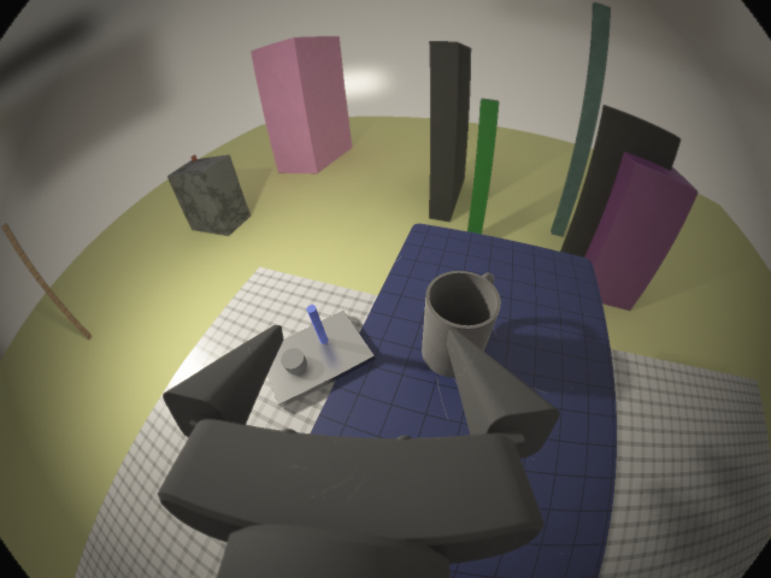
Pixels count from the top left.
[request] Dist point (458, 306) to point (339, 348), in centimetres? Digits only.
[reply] 13.7
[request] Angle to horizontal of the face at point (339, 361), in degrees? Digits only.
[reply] 0
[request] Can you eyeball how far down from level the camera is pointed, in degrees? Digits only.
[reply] 46
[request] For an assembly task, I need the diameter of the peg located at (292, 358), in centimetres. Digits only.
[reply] 2.6
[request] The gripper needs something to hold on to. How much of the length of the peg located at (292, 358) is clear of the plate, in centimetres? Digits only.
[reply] 1.3
